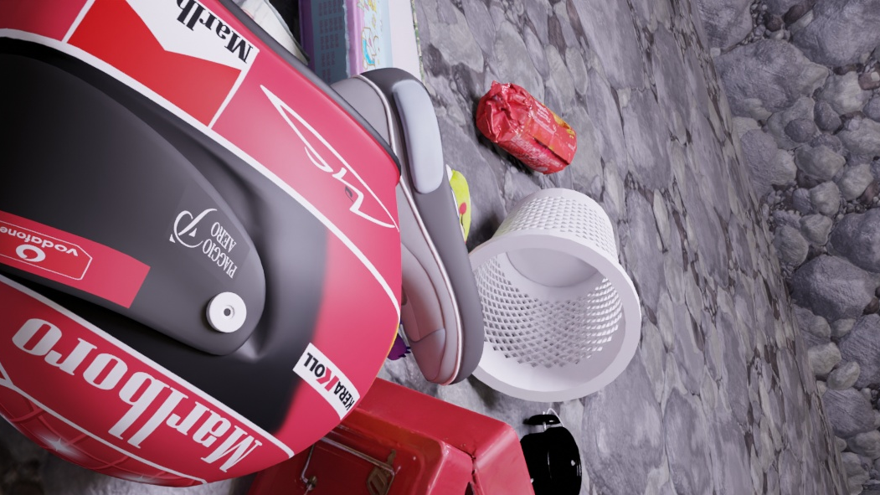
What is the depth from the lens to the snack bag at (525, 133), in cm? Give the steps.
Opposite edges: (481, 96), (571, 161)
Physical span across the line of sight ≈ 14.4 cm
Span in pixels = sqrt((571 - 481)^2 + (161 - 96)^2) = 111 px
Focal length ≈ 770 px
Depth = focal length * physical span / span in pixels = 770 * 14.4 / 111 = 99.9 cm
